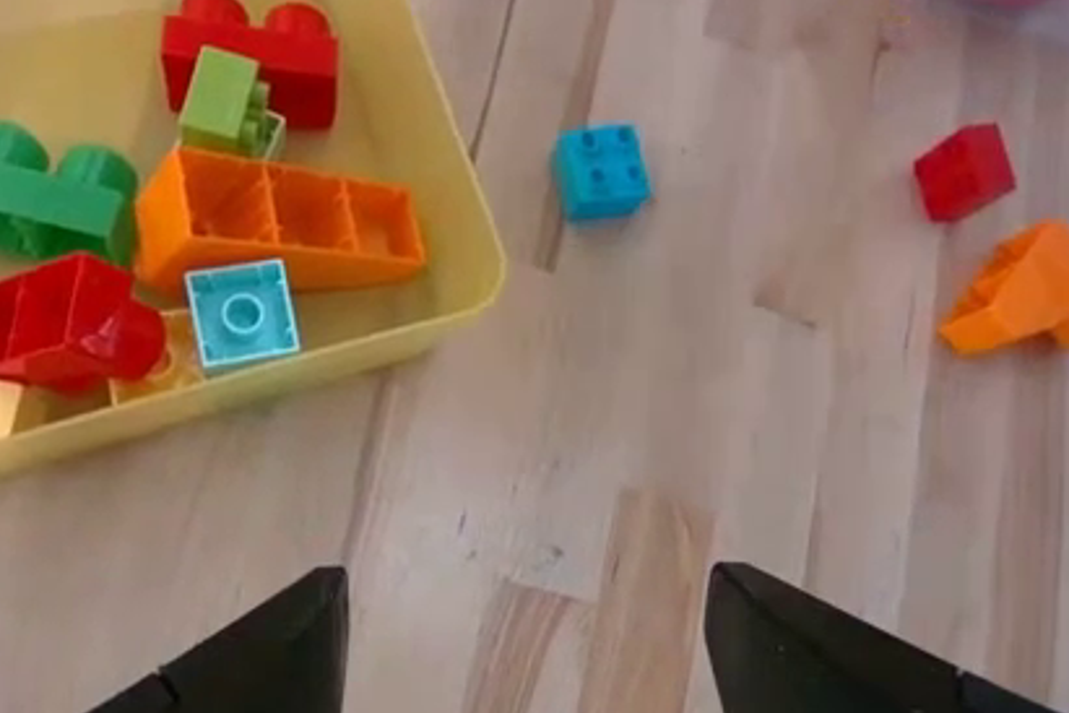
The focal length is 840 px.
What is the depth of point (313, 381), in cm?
32.1
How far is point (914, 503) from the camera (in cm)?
36.9
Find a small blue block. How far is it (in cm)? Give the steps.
Location: (235, 295)
Edges: (193, 323), (290, 304)
Apparent size = sqrt((290 - 193)^2 + (323 - 304)^2) = 99 px
Physical size: about 3.2 cm
Distance from the camera = focal length * physical size / apparent size = 840 * 3.2 / 99 = 27.2 cm
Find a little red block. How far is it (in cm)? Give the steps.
Location: (963, 173)
Edges: (947, 139), (981, 207)
Apparent size = sqrt((981 - 947)^2 + (207 - 139)^2) = 76 px
Physical size: about 3.4 cm
Distance from the camera = focal length * physical size / apparent size = 840 * 3.4 / 76 = 37.6 cm
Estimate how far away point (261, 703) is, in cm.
7.1
